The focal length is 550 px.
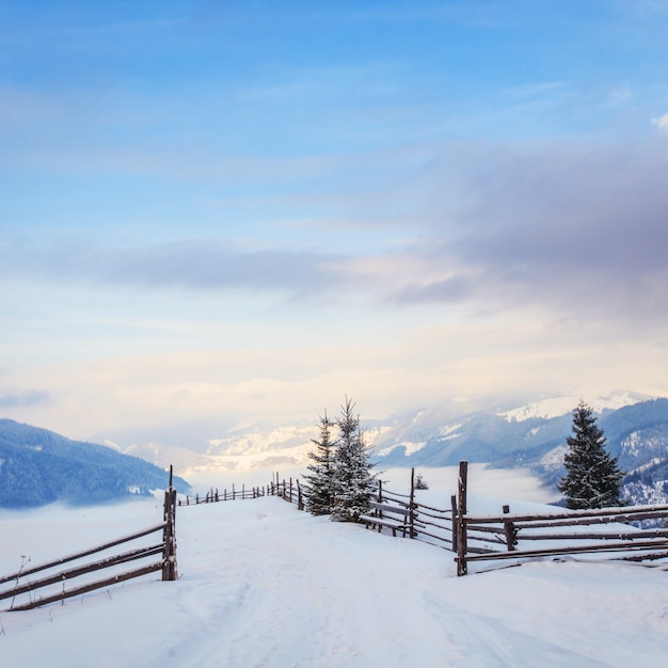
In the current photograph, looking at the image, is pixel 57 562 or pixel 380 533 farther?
pixel 380 533

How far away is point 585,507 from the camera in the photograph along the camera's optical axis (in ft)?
109

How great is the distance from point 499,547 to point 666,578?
10.5 metres

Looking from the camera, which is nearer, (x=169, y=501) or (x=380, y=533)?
(x=169, y=501)

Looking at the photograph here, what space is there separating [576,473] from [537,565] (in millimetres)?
25751

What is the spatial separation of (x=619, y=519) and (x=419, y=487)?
3740 centimetres

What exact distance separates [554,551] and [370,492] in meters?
13.6

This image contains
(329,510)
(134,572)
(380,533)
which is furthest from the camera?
(329,510)

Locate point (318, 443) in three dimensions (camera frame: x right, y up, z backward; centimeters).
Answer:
(-89, -628, -3178)

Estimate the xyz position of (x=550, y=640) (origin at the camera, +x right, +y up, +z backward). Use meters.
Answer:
(3.10, -4.40, -7.95)

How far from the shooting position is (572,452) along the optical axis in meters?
36.3

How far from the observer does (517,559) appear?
13578 mm

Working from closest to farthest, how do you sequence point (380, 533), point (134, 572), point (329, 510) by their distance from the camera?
point (134, 572) → point (380, 533) → point (329, 510)

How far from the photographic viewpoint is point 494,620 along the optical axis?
9.22 meters

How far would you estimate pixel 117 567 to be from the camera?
17.0 m

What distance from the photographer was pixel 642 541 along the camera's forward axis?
41.1ft

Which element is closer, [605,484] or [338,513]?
[338,513]

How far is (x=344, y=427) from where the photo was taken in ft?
88.5

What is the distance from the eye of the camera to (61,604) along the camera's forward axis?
38.7 feet

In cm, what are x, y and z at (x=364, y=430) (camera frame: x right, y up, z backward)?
(150, -477, -2736)

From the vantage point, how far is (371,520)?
2291cm

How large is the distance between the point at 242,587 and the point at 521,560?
261 inches

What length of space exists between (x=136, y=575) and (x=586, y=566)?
9.58 m
